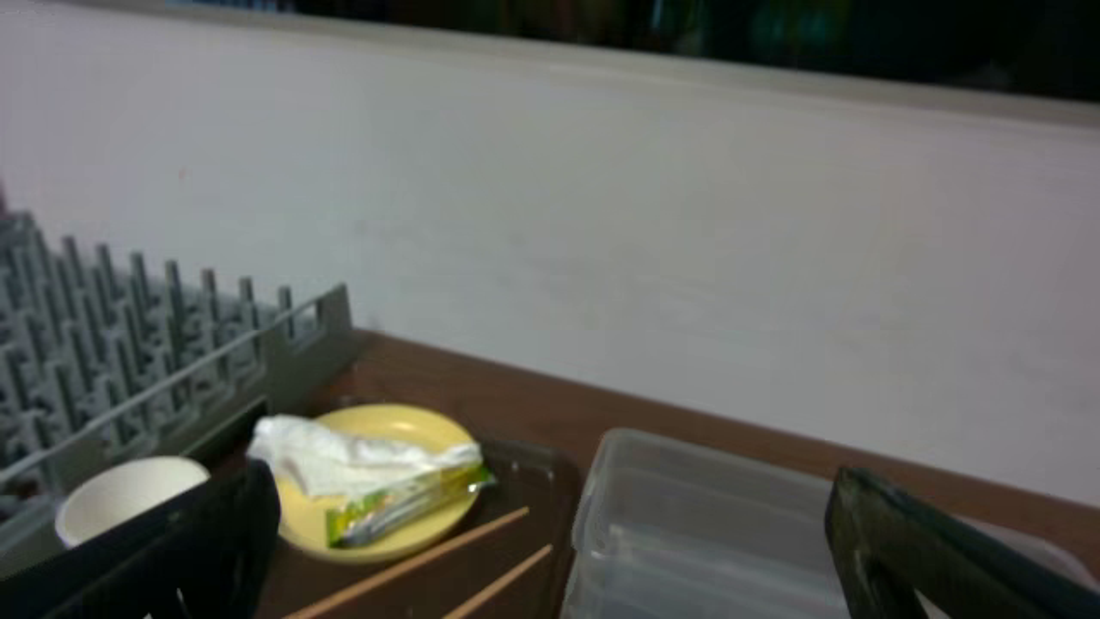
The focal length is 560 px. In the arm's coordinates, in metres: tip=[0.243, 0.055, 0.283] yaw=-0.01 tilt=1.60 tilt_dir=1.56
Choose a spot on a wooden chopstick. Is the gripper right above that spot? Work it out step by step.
Wooden chopstick: pixel (459, 540)
Spot straight below the gripper: below the image
Gap right in the image ≈ -0.051 m
Gap up in the image ≈ 0.261 m
Image right, in the arm's axes = (cos(yaw), sin(yaw)) = (cos(-0.01), sin(-0.01)) = (1.000, -0.010)
Image up, in the arm's axes = (-sin(yaw), cos(yaw)) = (0.010, 1.000)
Move = gap right × image right + gap up × image up = -0.051 × (1.000, -0.010) + 0.261 × (0.010, 1.000) = (-0.048, 0.262) m
New position = tip + move = (0.243, 0.055) + (-0.048, 0.262) = (0.195, 0.317) m
Distance to move = √((-0.048)² + 0.262²) = 0.266 m
Lined up (within 0.02 m)? 0.266 ≥ 0.02, so no
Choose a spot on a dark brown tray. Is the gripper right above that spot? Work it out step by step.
Dark brown tray: pixel (537, 473)
Spot straight below the gripper: below the image
Gap right in the image ≈ 0.009 m
Gap up in the image ≈ 0.351 m
Image right, in the arm's axes = (cos(yaw), sin(yaw)) = (cos(-0.01), sin(-0.01)) = (1.000, -0.010)
Image up, in the arm's axes = (-sin(yaw), cos(yaw)) = (0.010, 1.000)
Move = gap right × image right + gap up × image up = 0.009 × (1.000, -0.010) + 0.351 × (0.010, 1.000) = (0.013, 0.351) m
New position = tip + move = (0.243, 0.055) + (0.013, 0.351) = (0.256, 0.406) m
Distance to move = √(0.013² + 0.351²) = 0.351 m
Lined up (within 0.02 m)? 0.351 ≥ 0.02, so no
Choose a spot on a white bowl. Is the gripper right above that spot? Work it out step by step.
White bowl: pixel (143, 482)
Spot straight below the gripper: below the image
Gap right in the image ≈ -0.246 m
Gap up in the image ≈ 0.209 m
Image right, in the arm's axes = (cos(yaw), sin(yaw)) = (cos(-0.01), sin(-0.01)) = (1.000, -0.010)
Image up, in the arm's axes = (-sin(yaw), cos(yaw)) = (0.010, 1.000)
Move = gap right × image right + gap up × image up = -0.246 × (1.000, -0.010) + 0.209 × (0.010, 1.000) = (-0.244, 0.211) m
New position = tip + move = (0.243, 0.055) + (-0.244, 0.211) = (-0.001, 0.266) m
Distance to move = √((-0.244)² + 0.211²) = 0.323 m
Lined up (within 0.02 m)? 0.323 ≥ 0.02, so no
